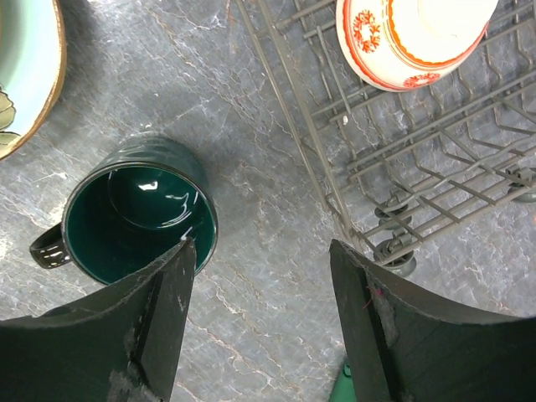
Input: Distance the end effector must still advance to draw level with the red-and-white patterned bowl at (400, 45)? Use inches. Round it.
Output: The red-and-white patterned bowl at (400, 45): 5 inches.
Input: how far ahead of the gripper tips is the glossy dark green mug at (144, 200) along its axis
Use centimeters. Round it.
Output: Close to 9 centimeters.
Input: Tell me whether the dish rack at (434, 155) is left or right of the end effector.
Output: Right, no doubt.
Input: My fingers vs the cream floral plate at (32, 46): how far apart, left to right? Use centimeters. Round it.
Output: 14 centimeters left, approximately.
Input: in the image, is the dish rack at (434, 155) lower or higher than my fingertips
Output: In the image, the dish rack at (434, 155) appears higher than the fingertips.
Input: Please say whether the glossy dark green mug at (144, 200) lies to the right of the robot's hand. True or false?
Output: False.
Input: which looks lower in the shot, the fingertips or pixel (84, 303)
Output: In the shot, pixel (84, 303) appears lower than the fingertips.
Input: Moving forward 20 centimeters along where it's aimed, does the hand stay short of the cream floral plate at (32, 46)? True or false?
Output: False.
